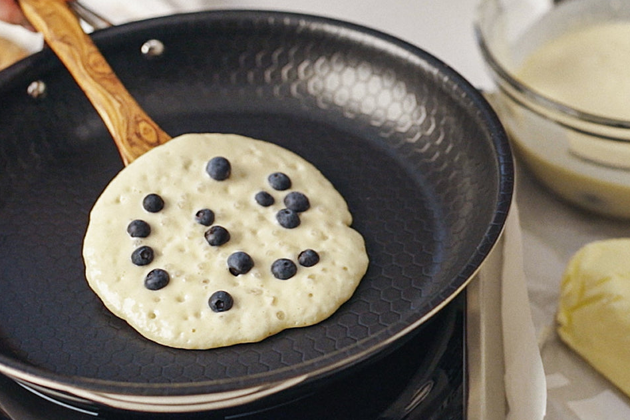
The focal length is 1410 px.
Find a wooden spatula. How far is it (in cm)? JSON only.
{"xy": [79, 54], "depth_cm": 74.0}
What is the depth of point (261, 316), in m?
0.640
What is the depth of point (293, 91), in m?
0.786
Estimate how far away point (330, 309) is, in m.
0.648
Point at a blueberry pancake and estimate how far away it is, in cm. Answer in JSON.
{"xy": [221, 243], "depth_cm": 66.7}
